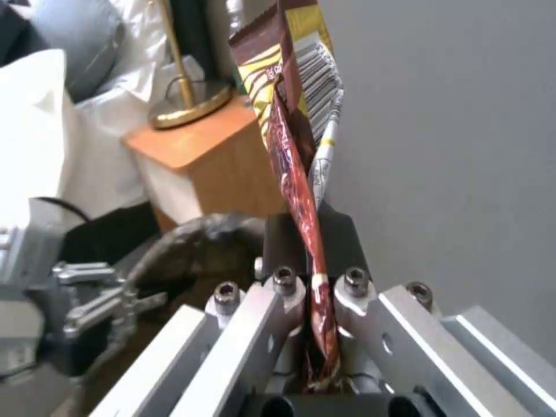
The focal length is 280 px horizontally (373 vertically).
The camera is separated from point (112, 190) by 74.7 cm.
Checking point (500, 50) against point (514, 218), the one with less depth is point (500, 50).
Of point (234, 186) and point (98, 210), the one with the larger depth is point (98, 210).
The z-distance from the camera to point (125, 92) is 72.8 cm.
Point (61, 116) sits 64.8 cm from the camera.
